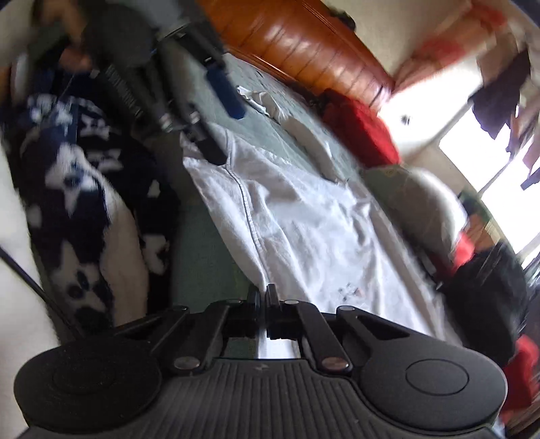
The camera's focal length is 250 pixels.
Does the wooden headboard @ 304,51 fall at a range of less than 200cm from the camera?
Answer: yep
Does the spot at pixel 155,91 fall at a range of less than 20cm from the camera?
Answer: yep
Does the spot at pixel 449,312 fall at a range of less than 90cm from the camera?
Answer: yep
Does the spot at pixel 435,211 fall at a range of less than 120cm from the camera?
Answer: yep
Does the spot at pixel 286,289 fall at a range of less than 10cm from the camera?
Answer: nope
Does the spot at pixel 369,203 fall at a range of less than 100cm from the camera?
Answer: yep
